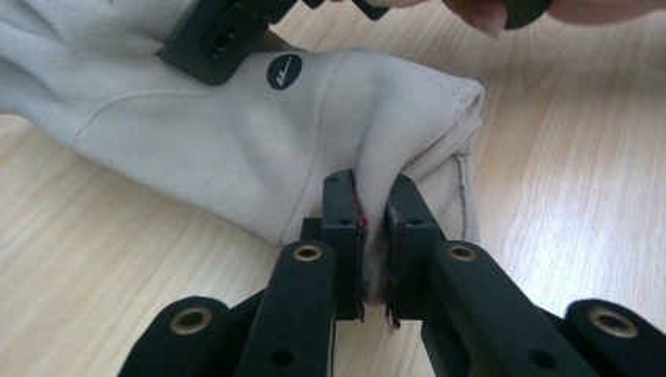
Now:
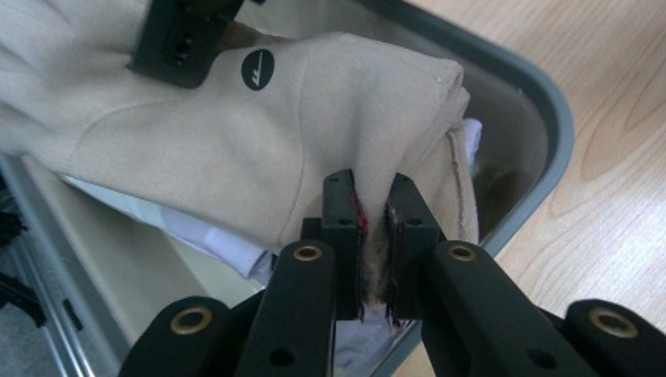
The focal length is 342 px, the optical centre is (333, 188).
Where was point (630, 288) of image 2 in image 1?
out of view
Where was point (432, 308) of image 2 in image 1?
on the gripper
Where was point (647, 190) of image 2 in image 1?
out of view
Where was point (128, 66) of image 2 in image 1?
moved
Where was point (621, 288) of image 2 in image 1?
out of view
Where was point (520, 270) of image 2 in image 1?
out of view
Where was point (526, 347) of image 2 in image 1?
on the gripper
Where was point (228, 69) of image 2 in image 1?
moved
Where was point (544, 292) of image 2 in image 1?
out of view
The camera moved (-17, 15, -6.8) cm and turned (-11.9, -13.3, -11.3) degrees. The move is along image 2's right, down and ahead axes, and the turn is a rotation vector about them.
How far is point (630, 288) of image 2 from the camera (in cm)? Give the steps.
Same point in image 1: out of view, so can't triangulate
Depth by eye: about 16.8 cm
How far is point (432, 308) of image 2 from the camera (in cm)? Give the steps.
Same point in image 1: it moves with the camera, so can't triangulate
Depth by eye: about 7.1 cm
